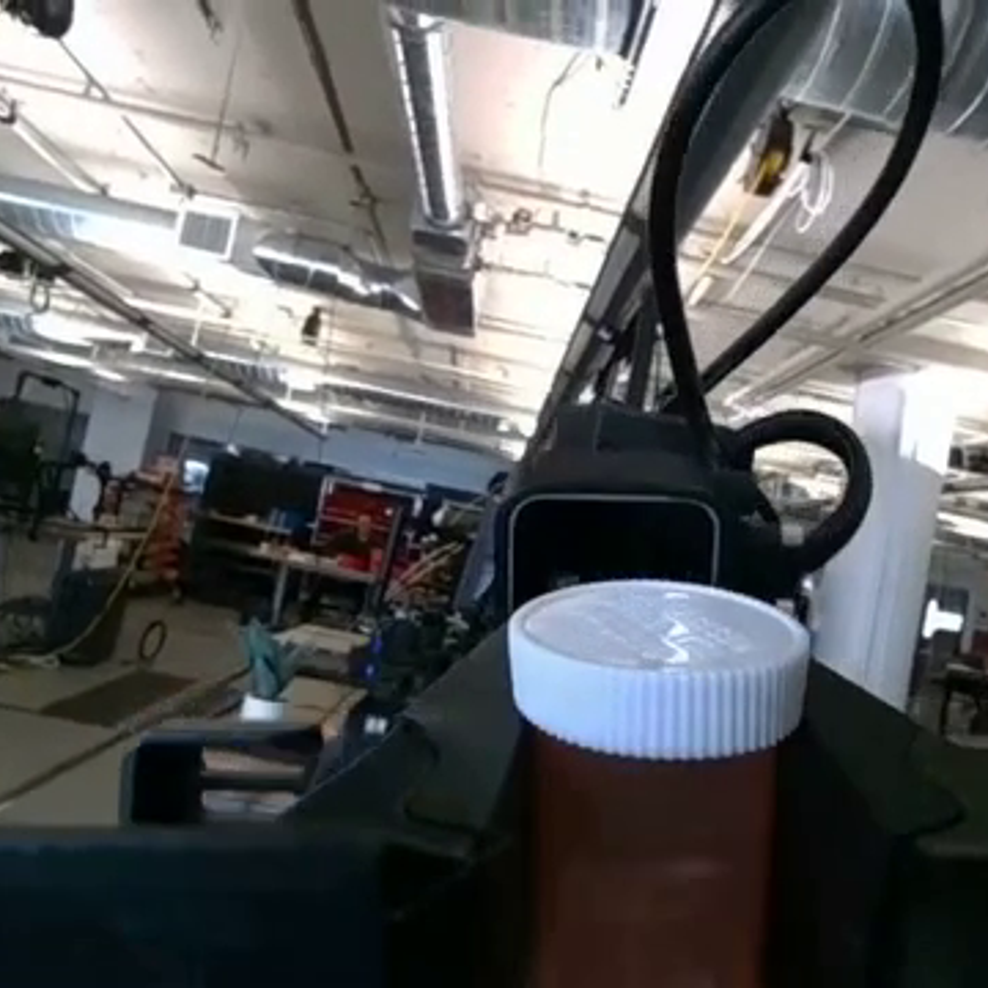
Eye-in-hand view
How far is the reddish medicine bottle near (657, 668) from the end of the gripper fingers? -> Estimated at 3.6 centimetres.
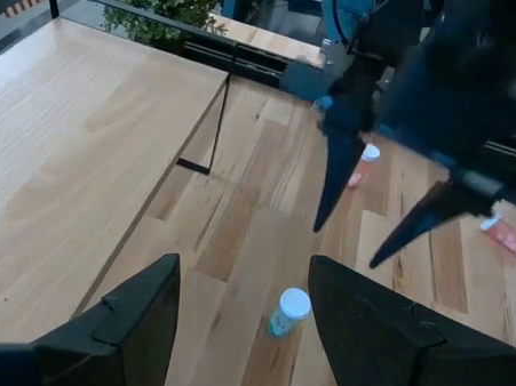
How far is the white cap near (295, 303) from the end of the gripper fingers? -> Estimated at 22.9 centimetres.
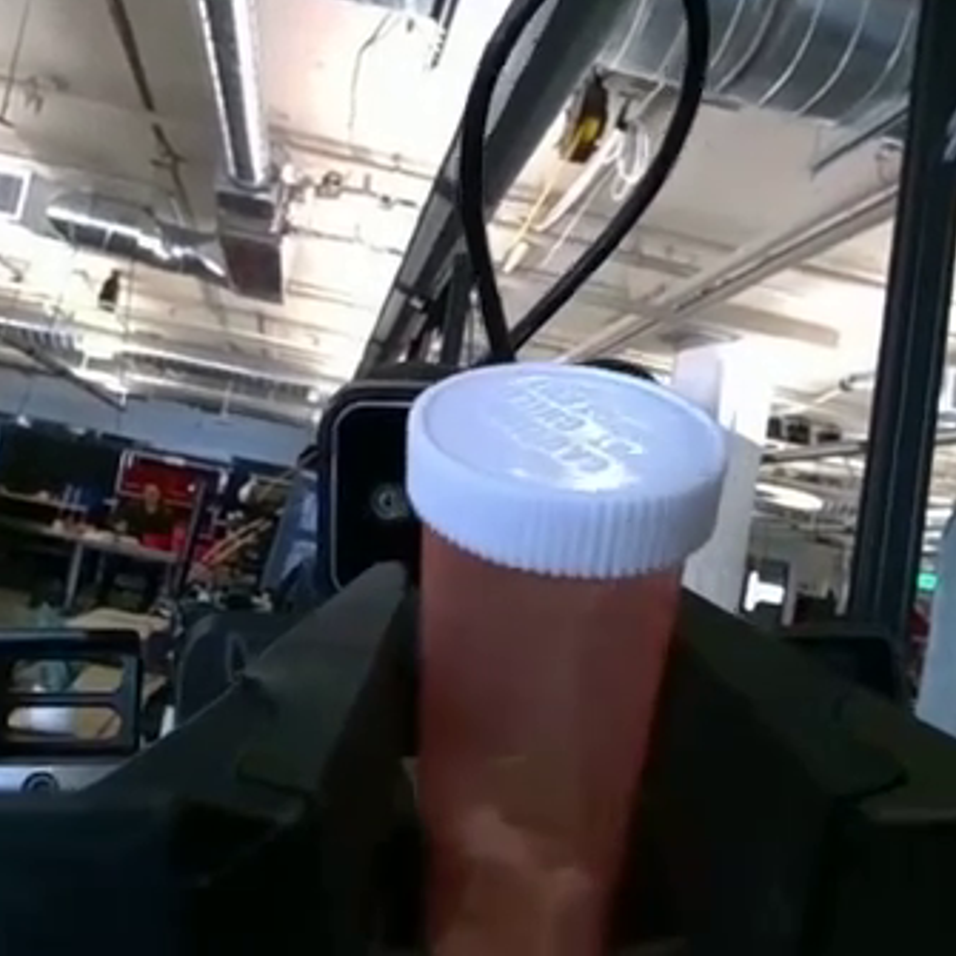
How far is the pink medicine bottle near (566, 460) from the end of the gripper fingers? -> Estimated at 3.5 centimetres.
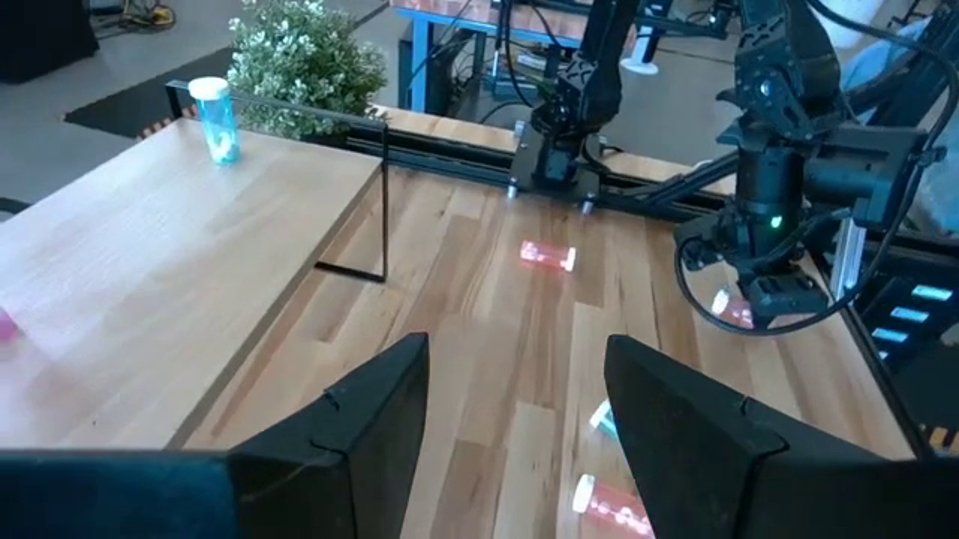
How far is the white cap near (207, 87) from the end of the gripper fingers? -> Estimated at 36.8 centimetres.
